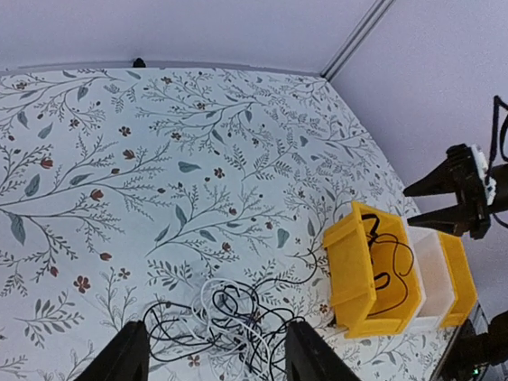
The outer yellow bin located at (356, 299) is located 12.3 in from the end effector's fingertips.
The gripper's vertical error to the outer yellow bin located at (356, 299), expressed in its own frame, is 7.5 in down.
